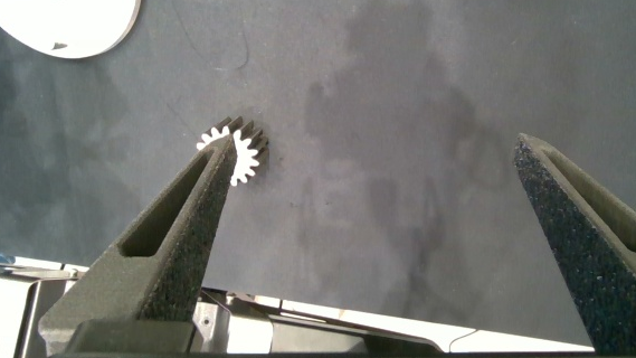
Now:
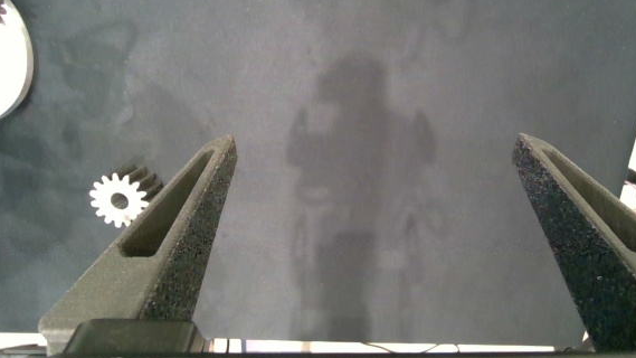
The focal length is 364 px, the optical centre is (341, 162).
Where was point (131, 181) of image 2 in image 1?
[242, 136]
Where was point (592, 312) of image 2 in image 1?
on the gripper
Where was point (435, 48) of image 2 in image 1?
[624, 10]
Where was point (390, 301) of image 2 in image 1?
[494, 289]
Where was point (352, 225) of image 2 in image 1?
[471, 206]
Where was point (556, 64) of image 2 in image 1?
out of view
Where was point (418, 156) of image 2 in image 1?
[566, 138]
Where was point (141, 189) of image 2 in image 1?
[252, 146]
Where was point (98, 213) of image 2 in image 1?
hidden
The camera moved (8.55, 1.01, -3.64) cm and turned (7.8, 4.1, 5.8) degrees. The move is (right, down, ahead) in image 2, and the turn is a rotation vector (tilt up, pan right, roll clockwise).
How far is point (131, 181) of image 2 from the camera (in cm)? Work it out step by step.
Same point in image 1: (242, 136)
Lens distortion: small
With the camera's turn undone = (242, 136) rotated by (-7.8, -4.1, -5.8) degrees = (214, 197)
Shift in x = 214 − 131 = 83 px
Pixels from centre = 214 − 341 = -127 px
Depth = (focal length × move right − pixels from centre × move ahead) ÷ shift = (364 × 8.55 − (-127) × (-3.64)) ÷ 83 = (3112.2 − 462.28) ÷ 83 = 2649.92 ÷ 83 = 31.9 cm
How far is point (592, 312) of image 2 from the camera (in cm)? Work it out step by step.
Same point in image 1: it moves with the camera, so can't triangulate
Depth by eye ≈ 8.4 cm
